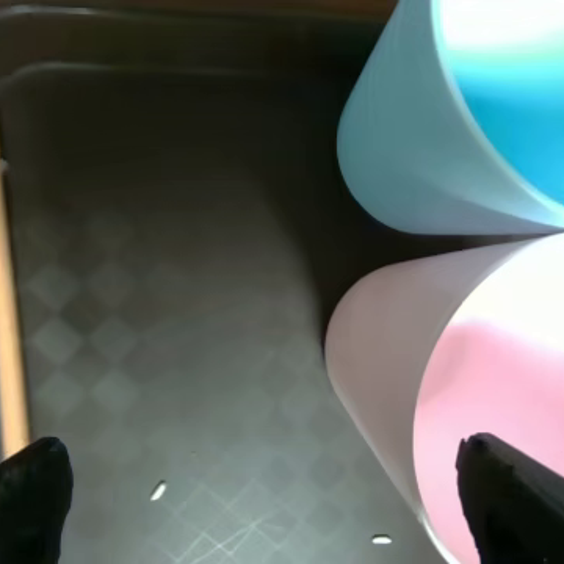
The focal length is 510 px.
[request] What's the fingertip-to-target distance if the target is the light blue cup? No need to be exact. Tell me briefly.
[reply] 116 mm in a straight line.
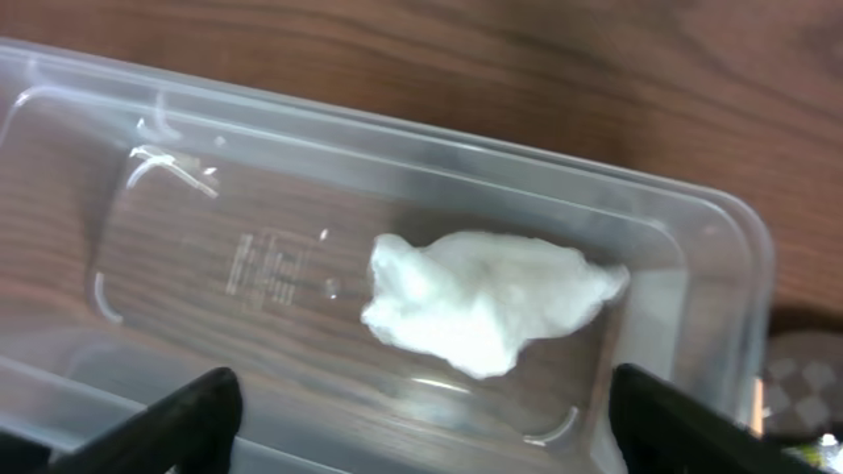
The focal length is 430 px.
[request] What's the fingertip-to-target distance if the target is the white napkin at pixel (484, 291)? No need to be exact. Tell me briefly.
[reply] 100 mm in a straight line.
